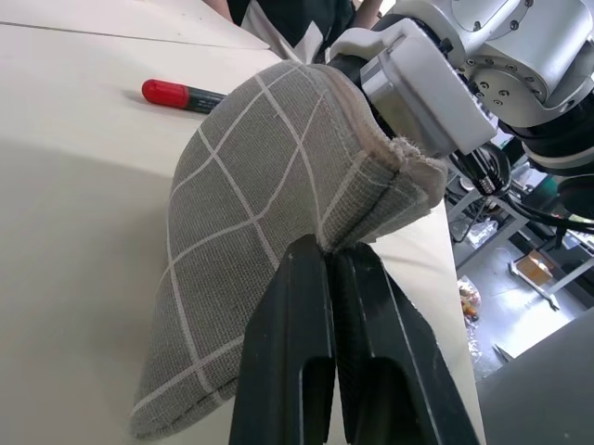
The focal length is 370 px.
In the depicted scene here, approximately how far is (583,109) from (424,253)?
7.95 inches

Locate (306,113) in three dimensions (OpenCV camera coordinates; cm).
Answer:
(0.3, -3.5, 11.6)

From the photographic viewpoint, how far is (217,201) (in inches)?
5.39

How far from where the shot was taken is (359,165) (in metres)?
0.07

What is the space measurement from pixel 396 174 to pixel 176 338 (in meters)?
0.08

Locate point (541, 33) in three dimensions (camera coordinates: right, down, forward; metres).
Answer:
(0.123, -0.096, 0.182)

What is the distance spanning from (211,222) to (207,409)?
0.202 feet

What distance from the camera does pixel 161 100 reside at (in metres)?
0.29

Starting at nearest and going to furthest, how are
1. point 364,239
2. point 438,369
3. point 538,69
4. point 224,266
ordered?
point 438,369
point 364,239
point 224,266
point 538,69

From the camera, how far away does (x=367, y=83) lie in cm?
13.9

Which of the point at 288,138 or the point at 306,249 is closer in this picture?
the point at 306,249

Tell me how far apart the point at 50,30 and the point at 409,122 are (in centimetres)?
30.8

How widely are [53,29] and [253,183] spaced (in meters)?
0.28

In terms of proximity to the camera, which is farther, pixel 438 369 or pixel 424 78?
pixel 424 78

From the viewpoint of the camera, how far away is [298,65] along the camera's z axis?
0.13 meters

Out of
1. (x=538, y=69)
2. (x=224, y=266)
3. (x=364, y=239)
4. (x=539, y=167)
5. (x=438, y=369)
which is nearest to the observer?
(x=438, y=369)

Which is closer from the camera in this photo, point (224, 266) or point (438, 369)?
point (438, 369)

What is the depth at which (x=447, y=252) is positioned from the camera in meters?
0.42

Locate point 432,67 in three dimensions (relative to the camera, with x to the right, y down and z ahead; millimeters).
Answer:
(45, -52, 121)

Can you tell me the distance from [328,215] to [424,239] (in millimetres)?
359

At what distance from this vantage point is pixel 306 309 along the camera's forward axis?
65mm

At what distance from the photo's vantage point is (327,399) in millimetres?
64

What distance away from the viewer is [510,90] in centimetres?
20.7
